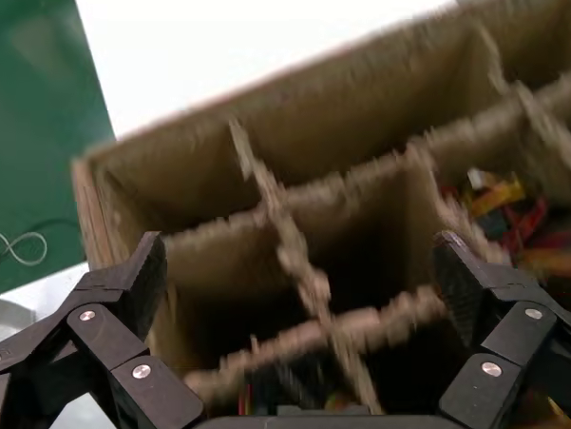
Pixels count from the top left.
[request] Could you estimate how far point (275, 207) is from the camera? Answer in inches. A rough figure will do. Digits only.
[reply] 10
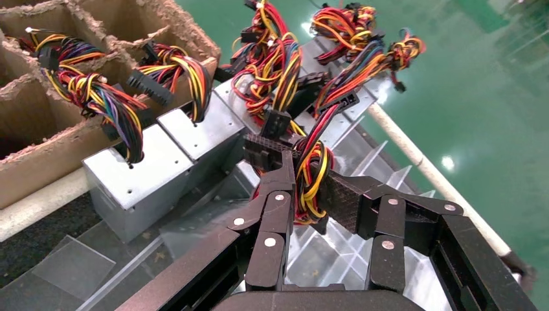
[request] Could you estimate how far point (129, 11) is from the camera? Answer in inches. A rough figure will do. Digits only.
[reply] 18
